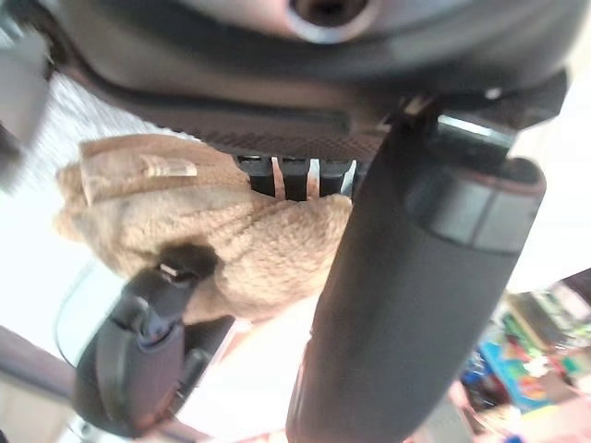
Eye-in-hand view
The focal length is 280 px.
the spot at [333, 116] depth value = 0.056 m
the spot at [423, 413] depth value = 0.068 m
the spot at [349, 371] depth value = 0.071 m
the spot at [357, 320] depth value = 0.066 m
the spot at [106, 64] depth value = 0.051 m
